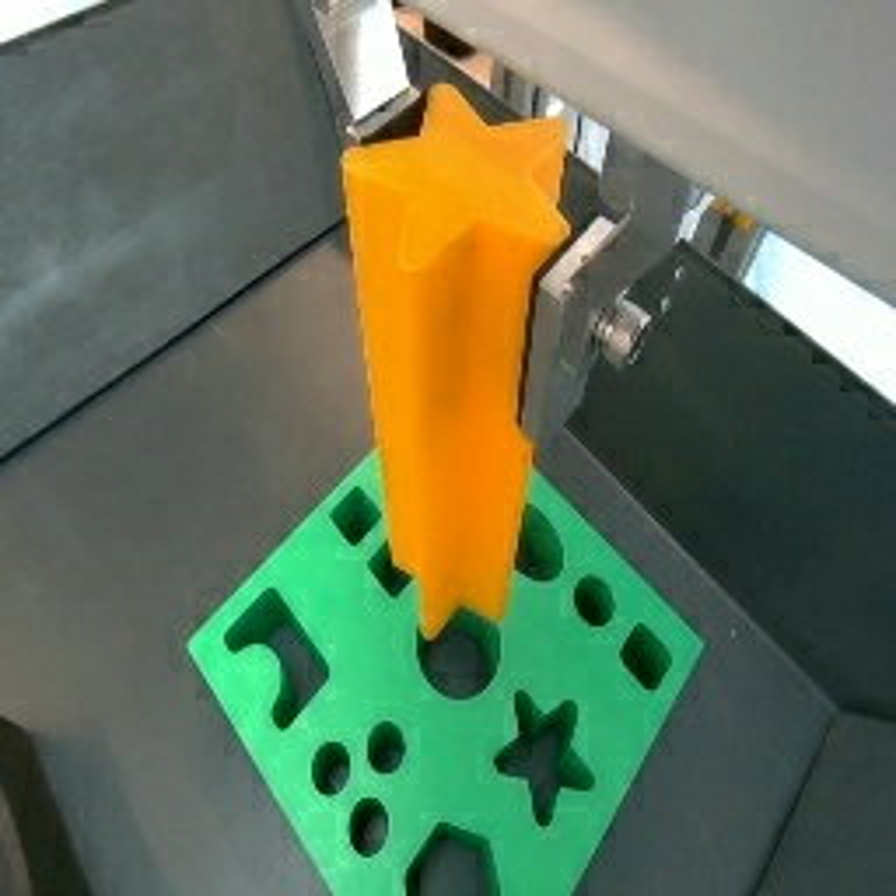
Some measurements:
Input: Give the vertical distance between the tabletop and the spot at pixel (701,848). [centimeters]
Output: 0.0
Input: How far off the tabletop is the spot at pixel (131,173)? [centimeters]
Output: 9.5
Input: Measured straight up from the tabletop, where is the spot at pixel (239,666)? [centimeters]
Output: 5.0
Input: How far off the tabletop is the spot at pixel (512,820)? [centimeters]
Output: 4.9
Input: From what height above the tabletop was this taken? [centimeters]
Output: 37.8
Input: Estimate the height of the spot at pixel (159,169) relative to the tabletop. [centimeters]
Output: 8.9
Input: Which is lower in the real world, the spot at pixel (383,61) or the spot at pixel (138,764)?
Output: spot at pixel (138,764)
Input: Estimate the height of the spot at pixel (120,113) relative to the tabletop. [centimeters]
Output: 12.6
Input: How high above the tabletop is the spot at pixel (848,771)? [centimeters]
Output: 2.0
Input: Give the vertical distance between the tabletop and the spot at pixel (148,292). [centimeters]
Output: 3.2
